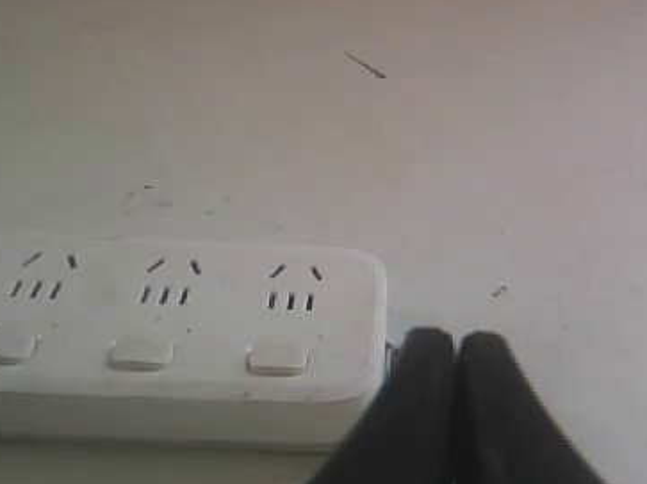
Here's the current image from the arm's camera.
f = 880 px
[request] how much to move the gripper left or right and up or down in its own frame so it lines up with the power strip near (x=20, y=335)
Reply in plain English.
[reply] Move 12.9 centimetres to the left and 7.3 centimetres down.
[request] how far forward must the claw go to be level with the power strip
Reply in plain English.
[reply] 13.1 centimetres along the approach axis.
